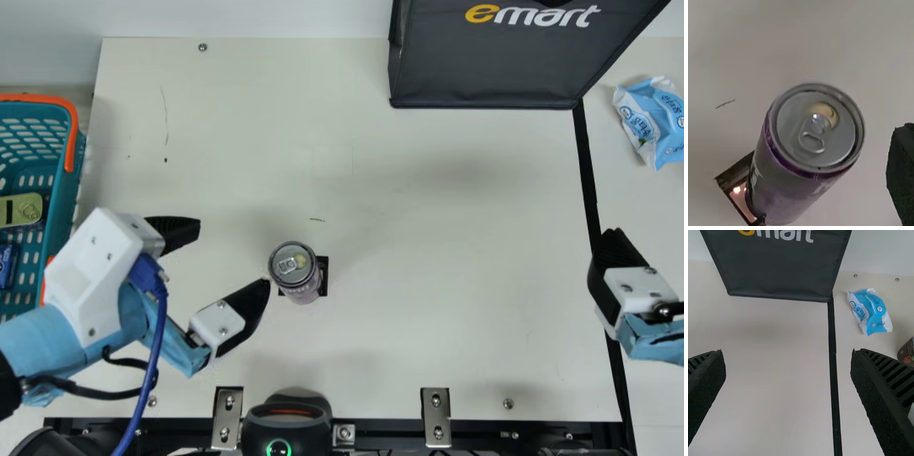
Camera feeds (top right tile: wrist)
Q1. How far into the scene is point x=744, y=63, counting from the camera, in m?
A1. 0.384 metres

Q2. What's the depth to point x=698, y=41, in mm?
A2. 384 millimetres

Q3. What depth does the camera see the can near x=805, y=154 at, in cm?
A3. 19.6 centimetres

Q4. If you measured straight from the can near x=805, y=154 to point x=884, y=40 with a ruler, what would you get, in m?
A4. 0.280 metres

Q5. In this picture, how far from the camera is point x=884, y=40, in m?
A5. 0.437 metres

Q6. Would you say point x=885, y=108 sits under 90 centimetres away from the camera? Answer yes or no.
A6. Yes

